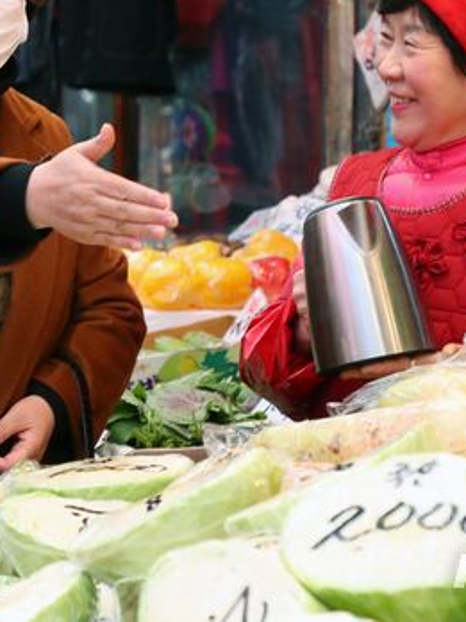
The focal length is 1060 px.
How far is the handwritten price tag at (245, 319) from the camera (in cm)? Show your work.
Opposite edges: (264, 293), (225, 344)
Physical size ≈ 18.0 cm
Size in pixels = √((264 − 225)² + (344 − 293)²) = 64 px
Depth = focal length × physical size ÷ size in pixels = 1060 × 18.0 ÷ 64 = 298.1 cm
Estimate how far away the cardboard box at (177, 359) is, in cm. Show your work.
Opposite edges: (138, 353), (238, 353)
Physical size ≈ 29.9 cm
Size in pixels = 238 − 138 = 100 px
Depth = focal length × physical size ÷ size in pixels = 1060 × 29.9 ÷ 100 = 316.9 cm
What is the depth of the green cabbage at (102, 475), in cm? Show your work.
Opposite edges: (13, 472), (191, 467)
Physical size ≈ 19.9 cm
Size in pixels = √((191 − 13)² + (472 − 467)²) = 178 px
Depth = focal length × physical size ÷ size in pixels = 1060 × 19.9 ÷ 178 = 118.5 cm
